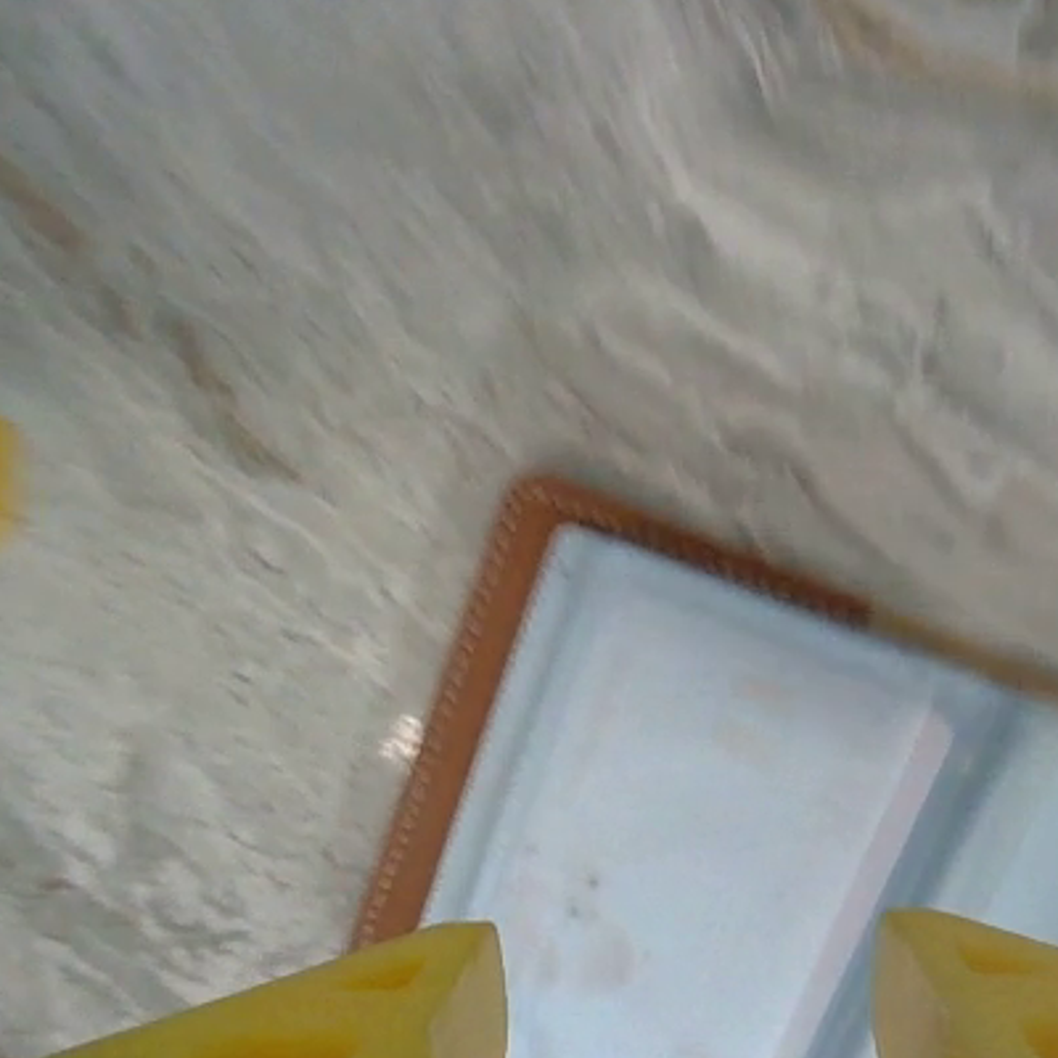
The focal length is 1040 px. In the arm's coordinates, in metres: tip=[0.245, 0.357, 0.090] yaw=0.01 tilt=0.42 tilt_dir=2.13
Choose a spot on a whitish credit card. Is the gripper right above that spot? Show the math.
Whitish credit card: at (704, 802)
Spot straight below the gripper: (778, 780)
Error right in the picture ≈ -0.011 m
Error up in the picture ≈ -0.004 m
Picture right, in the arm's axes = (cos(yaw), sin(yaw)) = (cos(0.01), sin(0.01)) = (1.000, 0.010)
Picture up, in the arm's axes = (-sin(yaw), cos(yaw)) = (-0.010, 1.000)
Move = error right × picture right + error up × picture up = -0.011 × (1.000, 0.010) + (-0.004) × (-0.010, 1.000) = (-0.011, -0.004) m
Goal = tip + move = (0.245, 0.357) + (-0.011, -0.004) = (0.234, 0.353) m
Distance to move = √((-0.011)² + (-0.004)²) = 0.012 m
Lined up (within 0.02 m)? 0.012 < 0.02, so yes
